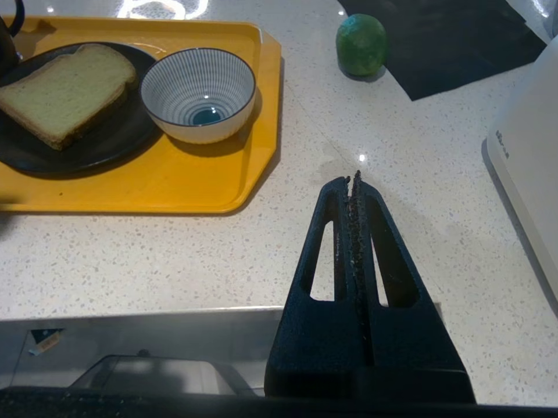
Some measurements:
In this image, the depth of the spot at (95, 223) is roughly thirty-eight centimetres.
From the lens, the spot at (93, 355) is about one hundred eleven centimetres away.
Seen from the camera, the spot at (540, 183) lies at a depth of thirty-one centimetres.
For the spot at (256, 366) versus the spot at (93, 285), closer to the camera is the spot at (93, 285).
Along the camera's viewing axis, the spot at (146, 222) is thirty-eight centimetres out.
Judging by eye, the spot at (333, 173) is forty centimetres from the camera.
From the spot at (93, 355) to the spot at (93, 285) it is ninety-one centimetres.
